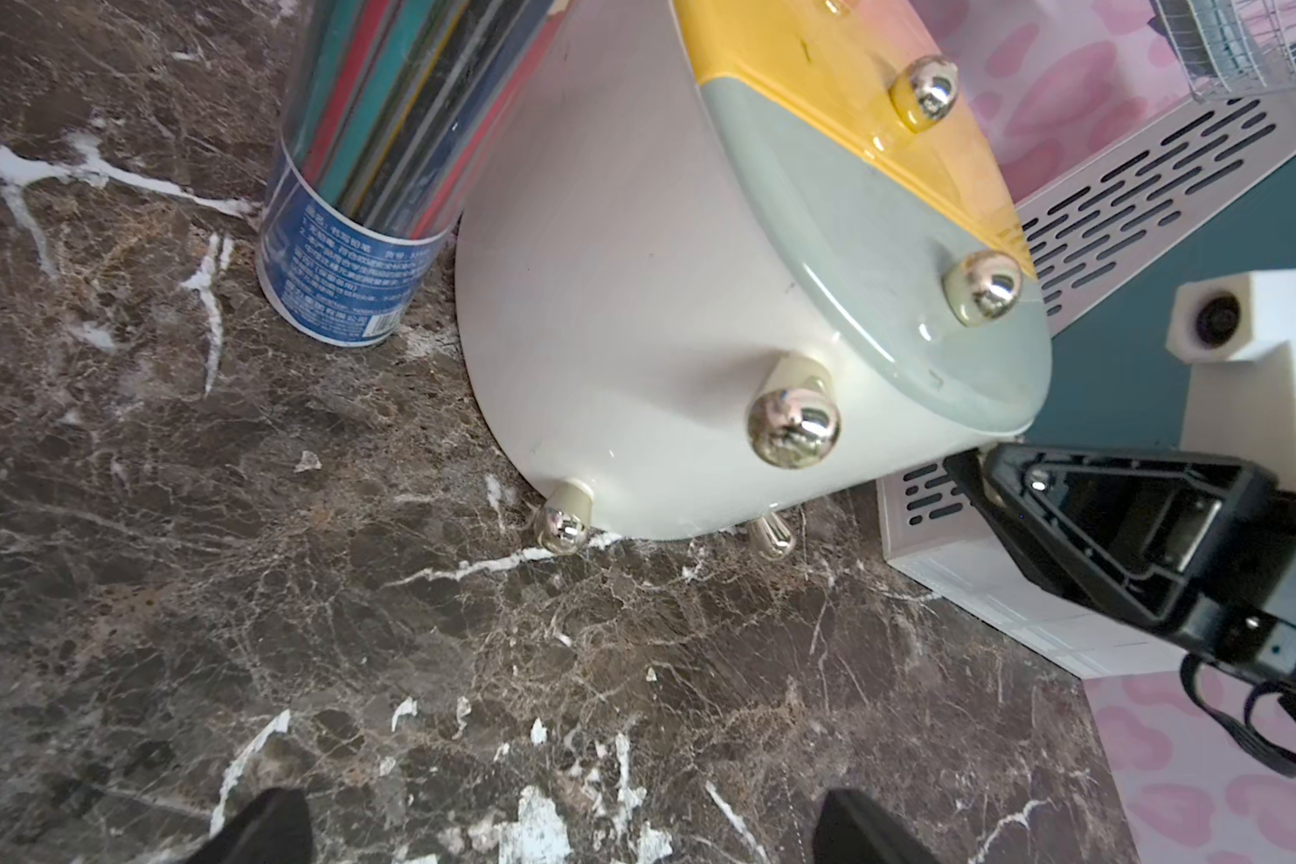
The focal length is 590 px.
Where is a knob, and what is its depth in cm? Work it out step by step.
Position in the image: (927, 85)
Edges: (896, 112), (956, 71)
Span in the image = sqrt((956 - 896)**2 + (112 - 71)**2) = 73 px
Actual span ~ 2.4 cm
Depth = focal length * actual span / span in the image = 590 * 2.4 / 73 = 19.4 cm
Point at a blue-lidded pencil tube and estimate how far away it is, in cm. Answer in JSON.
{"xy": [426, 41], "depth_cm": 15.2}
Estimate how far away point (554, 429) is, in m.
0.261
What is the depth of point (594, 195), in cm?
19.8
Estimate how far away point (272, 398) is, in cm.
24.1
